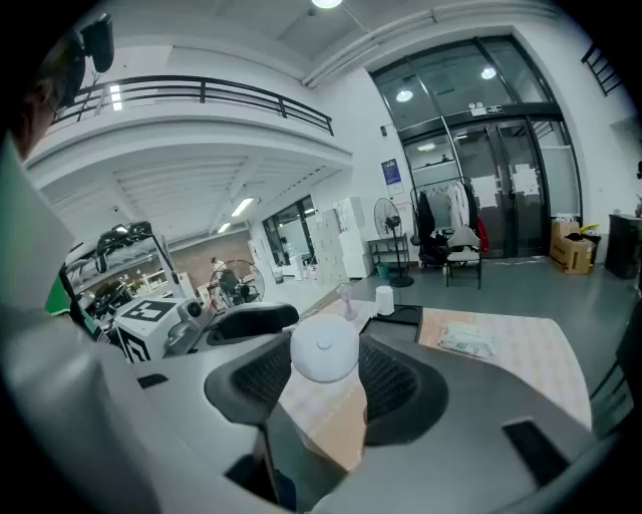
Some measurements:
How far is the tape measure near [323, 349] away from the point at [347, 176]? A rough figure will do.
Approximately 3.6m.
Can you tell how far the point at [347, 176] is from the camera? A rough figure will do.
I'd say 3.1m.
I need to know: is the tape measure near [323, 349] over 0.14m from the camera? Reply YES or NO.
NO
Guess how far the point at [400, 235] is from the lens. A rough figure will do.
2.6m from the camera.
